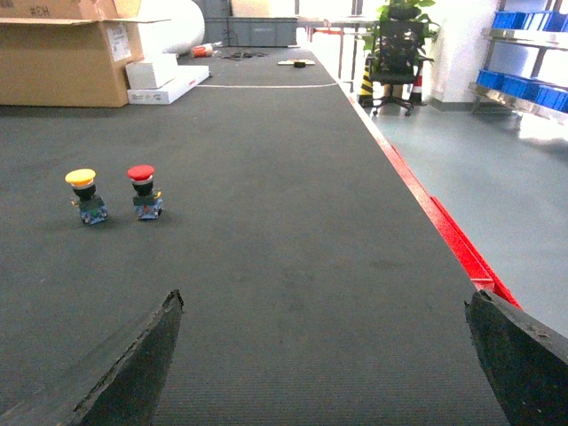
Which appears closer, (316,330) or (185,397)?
(185,397)

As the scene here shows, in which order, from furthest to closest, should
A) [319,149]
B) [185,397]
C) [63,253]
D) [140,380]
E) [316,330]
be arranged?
[319,149]
[63,253]
[316,330]
[185,397]
[140,380]

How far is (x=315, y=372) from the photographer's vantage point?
333 millimetres

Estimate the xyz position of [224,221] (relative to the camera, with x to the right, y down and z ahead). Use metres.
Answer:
(-0.102, 0.002, 0.553)

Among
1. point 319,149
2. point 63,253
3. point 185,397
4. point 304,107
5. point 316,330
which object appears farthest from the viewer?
point 304,107

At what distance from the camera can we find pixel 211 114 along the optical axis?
1.087m

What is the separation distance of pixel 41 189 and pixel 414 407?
0.685 meters

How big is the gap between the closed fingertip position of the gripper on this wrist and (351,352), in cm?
27.6

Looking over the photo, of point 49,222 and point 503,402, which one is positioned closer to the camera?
point 503,402

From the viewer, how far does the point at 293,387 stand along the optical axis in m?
0.321

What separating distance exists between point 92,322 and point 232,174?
40.6 centimetres

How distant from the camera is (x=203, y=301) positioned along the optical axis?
406 millimetres

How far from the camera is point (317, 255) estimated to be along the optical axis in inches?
19.00

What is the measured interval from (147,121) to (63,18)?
15.47 inches

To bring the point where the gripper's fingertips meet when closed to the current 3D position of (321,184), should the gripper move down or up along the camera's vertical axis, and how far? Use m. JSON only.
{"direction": "up", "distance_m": 0.092}

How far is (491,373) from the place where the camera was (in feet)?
0.291

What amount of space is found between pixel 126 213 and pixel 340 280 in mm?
358

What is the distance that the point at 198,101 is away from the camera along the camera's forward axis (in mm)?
1233

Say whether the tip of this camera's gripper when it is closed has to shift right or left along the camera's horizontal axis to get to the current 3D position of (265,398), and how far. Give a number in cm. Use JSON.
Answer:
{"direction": "left", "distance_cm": 3.0}

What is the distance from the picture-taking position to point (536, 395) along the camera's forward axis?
77 mm

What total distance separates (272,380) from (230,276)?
0.151m

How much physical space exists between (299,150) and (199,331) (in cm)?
55.4

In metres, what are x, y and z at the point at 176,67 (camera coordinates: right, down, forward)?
(-0.439, -0.593, 1.369)

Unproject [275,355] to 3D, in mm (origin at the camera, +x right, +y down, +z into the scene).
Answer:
(-14, 132, 347)

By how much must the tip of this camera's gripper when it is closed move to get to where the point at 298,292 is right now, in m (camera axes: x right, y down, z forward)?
(0.001, 0.062, 0.318)

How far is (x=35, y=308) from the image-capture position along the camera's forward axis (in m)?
0.394
